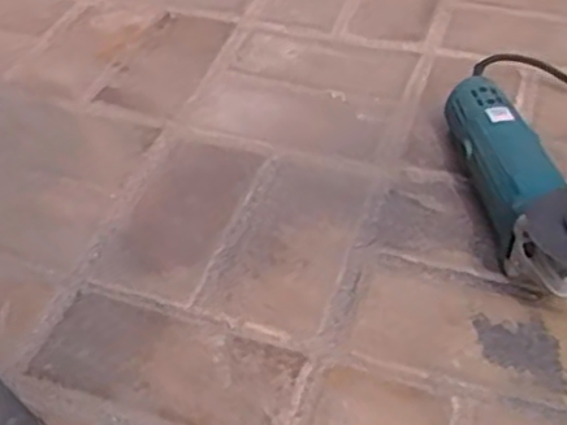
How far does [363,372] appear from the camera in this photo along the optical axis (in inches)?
22.89

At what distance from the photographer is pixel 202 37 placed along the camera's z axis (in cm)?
91.5

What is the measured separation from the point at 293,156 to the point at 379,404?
0.287m

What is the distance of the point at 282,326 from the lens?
0.608 metres

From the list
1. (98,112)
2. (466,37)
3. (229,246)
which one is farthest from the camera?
(466,37)

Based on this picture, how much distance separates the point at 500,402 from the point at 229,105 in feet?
1.358

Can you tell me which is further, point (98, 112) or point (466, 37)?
point (466, 37)

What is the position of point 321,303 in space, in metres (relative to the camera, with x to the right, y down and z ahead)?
(0.029, 0.071, 0.629)

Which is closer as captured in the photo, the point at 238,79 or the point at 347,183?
the point at 347,183

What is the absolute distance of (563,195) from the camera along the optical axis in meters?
0.595

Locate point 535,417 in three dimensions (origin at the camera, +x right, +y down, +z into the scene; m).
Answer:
(0.171, 0.141, 0.562)

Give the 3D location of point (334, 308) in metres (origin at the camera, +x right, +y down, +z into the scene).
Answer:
(0.039, 0.075, 0.630)

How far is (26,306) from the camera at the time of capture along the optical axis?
62.4cm

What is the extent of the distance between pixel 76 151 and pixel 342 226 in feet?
0.894

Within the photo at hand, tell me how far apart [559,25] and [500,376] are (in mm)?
470

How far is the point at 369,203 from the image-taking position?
711mm

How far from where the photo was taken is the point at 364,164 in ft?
2.455

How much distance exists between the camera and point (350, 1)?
3.223ft

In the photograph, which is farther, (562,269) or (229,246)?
(229,246)

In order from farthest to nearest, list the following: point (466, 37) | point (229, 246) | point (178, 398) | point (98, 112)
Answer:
1. point (466, 37)
2. point (98, 112)
3. point (229, 246)
4. point (178, 398)

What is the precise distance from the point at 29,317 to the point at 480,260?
1.192ft

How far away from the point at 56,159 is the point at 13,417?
0.324m

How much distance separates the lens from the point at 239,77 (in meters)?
0.866
